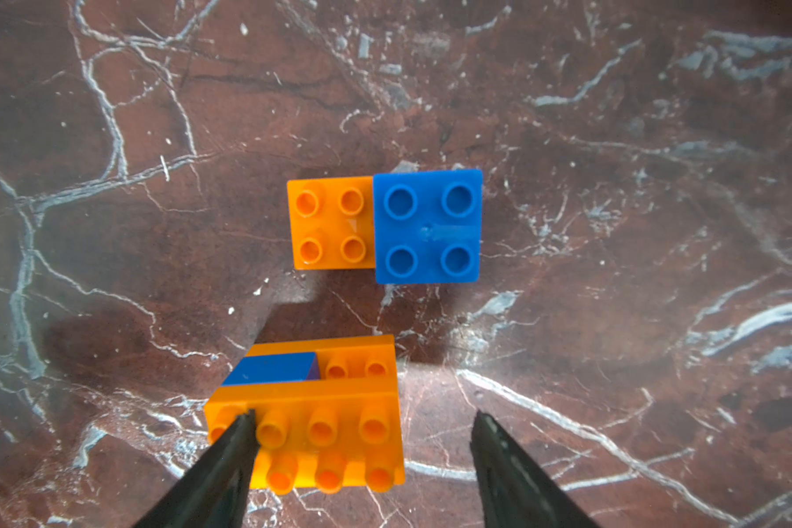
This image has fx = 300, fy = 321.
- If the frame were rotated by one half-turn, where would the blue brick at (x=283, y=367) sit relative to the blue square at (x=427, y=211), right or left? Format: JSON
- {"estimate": "right"}
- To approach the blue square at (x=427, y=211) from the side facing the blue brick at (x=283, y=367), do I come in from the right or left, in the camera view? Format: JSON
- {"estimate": "left"}
